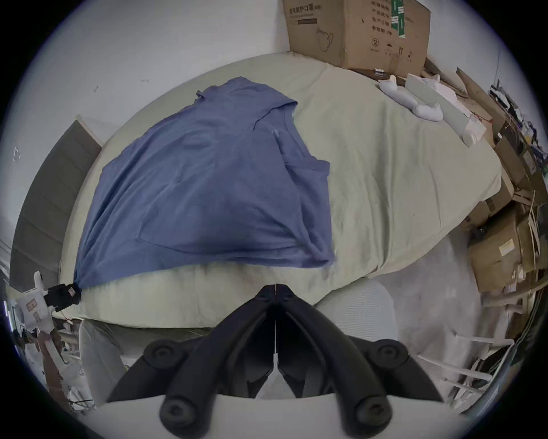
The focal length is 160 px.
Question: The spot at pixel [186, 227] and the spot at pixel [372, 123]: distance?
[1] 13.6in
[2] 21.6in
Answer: 1

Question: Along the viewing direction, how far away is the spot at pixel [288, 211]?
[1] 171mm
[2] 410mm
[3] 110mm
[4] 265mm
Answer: 1

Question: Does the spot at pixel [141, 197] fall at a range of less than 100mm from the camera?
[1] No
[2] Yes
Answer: 1

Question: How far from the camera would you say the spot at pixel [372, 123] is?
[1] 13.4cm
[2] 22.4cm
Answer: 2

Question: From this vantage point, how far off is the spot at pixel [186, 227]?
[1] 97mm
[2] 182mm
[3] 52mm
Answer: 2

